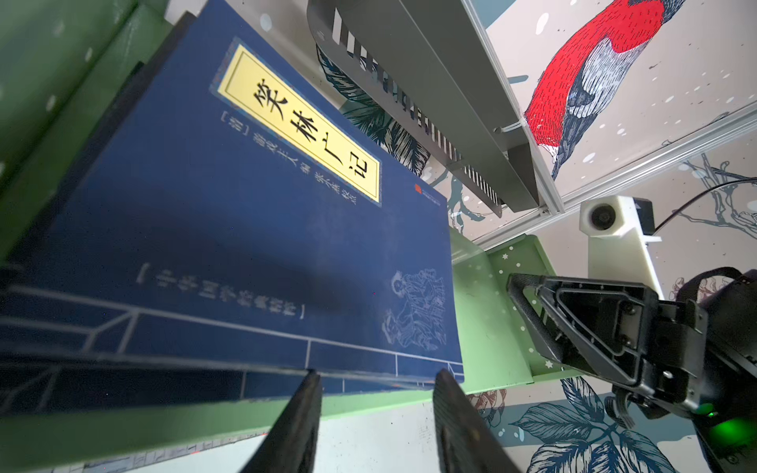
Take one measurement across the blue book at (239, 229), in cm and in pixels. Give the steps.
Actual size ≈ 13.6 cm
Opposite edges: (229, 369), (255, 32)
Size in pixels = √((255 − 229)² + (369 − 32)²) = 338 px
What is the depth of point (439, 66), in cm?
19.1
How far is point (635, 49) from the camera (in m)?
0.418
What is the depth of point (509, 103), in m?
0.379
